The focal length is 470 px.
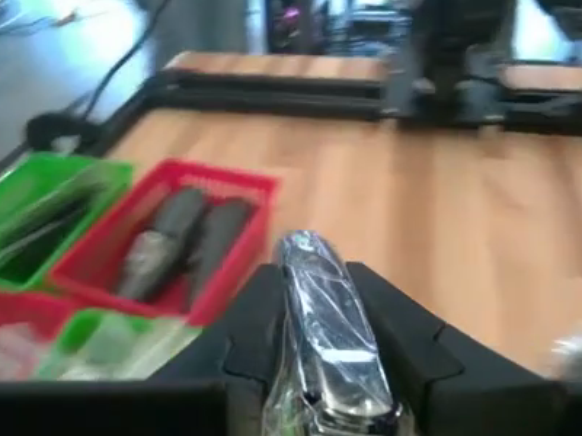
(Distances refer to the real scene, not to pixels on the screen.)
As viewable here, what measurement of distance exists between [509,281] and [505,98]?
0.260 m

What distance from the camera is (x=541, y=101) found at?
0.537 metres

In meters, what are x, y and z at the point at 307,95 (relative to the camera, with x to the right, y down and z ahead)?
(0.020, -0.154, 0.588)

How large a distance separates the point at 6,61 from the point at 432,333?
389.0 cm

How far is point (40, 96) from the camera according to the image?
274.9cm

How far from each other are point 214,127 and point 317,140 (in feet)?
0.423

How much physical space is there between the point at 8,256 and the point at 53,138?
0.232m

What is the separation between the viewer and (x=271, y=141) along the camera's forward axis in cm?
53.5

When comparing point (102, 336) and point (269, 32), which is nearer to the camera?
point (102, 336)

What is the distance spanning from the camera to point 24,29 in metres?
3.671

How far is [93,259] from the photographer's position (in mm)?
340

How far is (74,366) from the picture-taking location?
0.792ft

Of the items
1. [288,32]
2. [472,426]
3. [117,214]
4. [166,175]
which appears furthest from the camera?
[288,32]

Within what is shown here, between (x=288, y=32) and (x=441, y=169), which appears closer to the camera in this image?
(x=441, y=169)

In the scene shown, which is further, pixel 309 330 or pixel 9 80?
pixel 9 80

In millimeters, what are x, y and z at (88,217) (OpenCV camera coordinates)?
(-155, -1, 354)

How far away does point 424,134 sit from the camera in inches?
20.79

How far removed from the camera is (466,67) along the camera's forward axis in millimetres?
495

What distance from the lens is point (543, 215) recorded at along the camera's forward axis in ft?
1.365

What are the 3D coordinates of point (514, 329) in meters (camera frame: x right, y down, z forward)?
(0.153, 0.076, 0.328)

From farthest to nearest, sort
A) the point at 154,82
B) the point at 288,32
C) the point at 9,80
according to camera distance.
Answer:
the point at 9,80, the point at 288,32, the point at 154,82

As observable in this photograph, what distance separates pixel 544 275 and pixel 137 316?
11.69 inches

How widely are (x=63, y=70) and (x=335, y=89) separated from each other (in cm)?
302.2
